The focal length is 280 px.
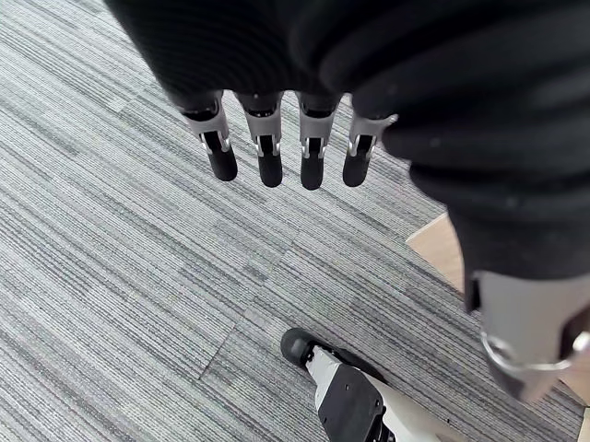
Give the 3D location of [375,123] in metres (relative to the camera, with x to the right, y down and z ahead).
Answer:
(0.029, -0.043, 0.114)

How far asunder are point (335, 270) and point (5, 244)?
58.8 centimetres

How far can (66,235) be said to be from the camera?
1.649ft

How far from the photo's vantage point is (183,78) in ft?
0.215

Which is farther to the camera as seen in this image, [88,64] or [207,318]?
[88,64]

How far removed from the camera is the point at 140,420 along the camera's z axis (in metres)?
0.423

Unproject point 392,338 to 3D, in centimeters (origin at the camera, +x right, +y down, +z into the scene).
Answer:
(15.4, 19.1, 48.8)

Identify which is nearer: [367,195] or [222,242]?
[222,242]

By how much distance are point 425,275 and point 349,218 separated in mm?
178

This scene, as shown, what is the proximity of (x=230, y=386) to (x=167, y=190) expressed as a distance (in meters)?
0.374

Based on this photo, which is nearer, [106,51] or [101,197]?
[101,197]

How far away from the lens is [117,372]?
441 mm

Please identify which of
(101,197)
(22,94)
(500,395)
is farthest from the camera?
(22,94)

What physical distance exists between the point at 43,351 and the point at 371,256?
56.8 centimetres

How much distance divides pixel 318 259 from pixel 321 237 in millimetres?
44

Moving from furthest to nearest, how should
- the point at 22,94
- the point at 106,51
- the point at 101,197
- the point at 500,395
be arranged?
1. the point at 106,51
2. the point at 22,94
3. the point at 101,197
4. the point at 500,395

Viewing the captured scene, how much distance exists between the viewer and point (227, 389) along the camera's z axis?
44.7 centimetres

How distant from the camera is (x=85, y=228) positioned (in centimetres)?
50.9

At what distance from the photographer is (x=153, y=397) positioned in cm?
43.4

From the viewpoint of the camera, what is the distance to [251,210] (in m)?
0.547

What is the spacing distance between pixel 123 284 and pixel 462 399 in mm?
604

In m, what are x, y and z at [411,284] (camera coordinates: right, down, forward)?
(0.201, 0.103, 0.521)

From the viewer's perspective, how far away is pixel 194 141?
1.929ft
